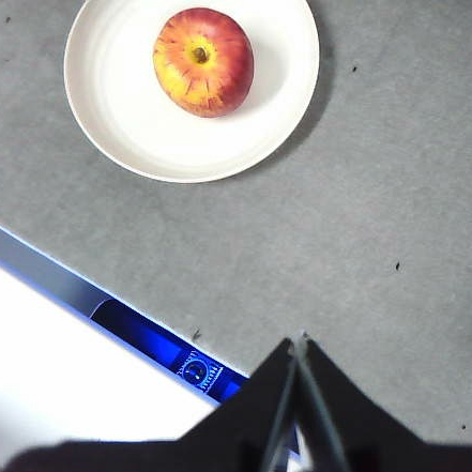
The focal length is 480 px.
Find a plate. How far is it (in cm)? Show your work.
Location: (121, 107)
Edges: (66, 91), (313, 91)
Size in the image = 313 - 66 = 247 px
Real size ≈ 19.1 cm
Depth = focal length · real size / size in the image = 480 · 19.1 / 247 = 37.1 cm
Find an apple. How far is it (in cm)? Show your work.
Location: (202, 48)
Edges: (153, 62), (253, 62)
Size in the image = 253 - 153 = 100 px
Real size ≈ 6.9 cm
Depth = focal length · real size / size in the image = 480 · 6.9 / 100 = 33.1 cm
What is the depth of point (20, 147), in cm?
39.5
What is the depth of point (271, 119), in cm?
38.4
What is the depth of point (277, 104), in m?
0.387
